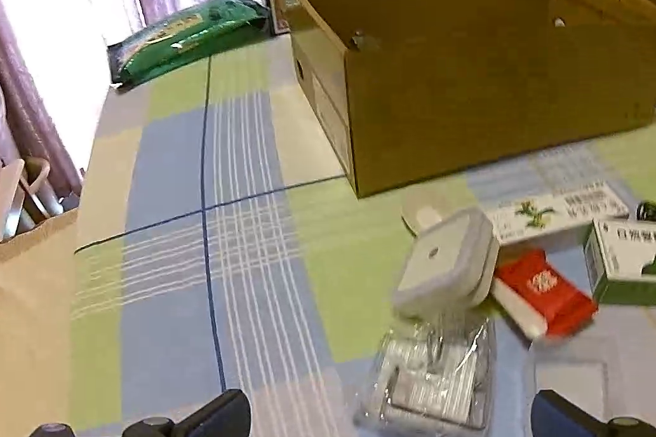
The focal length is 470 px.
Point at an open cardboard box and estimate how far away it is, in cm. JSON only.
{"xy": [491, 84], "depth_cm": 33.0}
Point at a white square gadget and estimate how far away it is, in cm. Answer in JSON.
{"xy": [443, 262], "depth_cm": 27.3}
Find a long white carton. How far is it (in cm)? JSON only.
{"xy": [555, 213], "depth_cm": 32.8}
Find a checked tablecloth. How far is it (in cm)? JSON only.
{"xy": [244, 205], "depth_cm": 37.6}
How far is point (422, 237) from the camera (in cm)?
31.6
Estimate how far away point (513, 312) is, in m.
0.284
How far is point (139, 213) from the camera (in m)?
0.372
